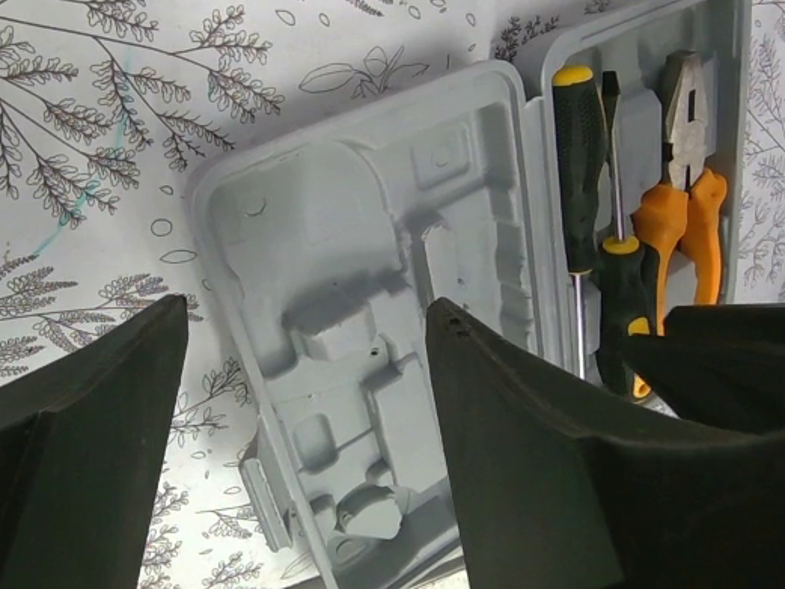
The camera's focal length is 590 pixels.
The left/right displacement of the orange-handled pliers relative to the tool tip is 16.1 cm right.
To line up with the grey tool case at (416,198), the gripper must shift right.
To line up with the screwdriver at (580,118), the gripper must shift right.
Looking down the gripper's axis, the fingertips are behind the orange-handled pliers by 8.6 cm.
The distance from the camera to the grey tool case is 20.9 cm.
